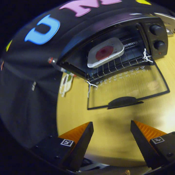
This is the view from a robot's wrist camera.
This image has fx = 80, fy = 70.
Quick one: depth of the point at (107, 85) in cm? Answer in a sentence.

The distance between the lens and the point at (107, 85) is 31.7 cm.

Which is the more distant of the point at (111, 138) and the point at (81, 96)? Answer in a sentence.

Out of the point at (111, 138) and the point at (81, 96), the one further from the camera is the point at (81, 96).

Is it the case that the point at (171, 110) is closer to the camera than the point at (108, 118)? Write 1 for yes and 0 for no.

1

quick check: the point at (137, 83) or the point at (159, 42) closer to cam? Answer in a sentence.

Between the point at (137, 83) and the point at (159, 42), the one that comes first in depth is the point at (159, 42).

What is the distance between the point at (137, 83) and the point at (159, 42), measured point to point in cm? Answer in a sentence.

Going straight from the point at (137, 83) to the point at (159, 42) covers 17.7 cm.

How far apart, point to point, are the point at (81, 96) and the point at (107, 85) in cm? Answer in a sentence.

In the real scene, the point at (81, 96) and the point at (107, 85) are separated by 17.1 cm, point to point.

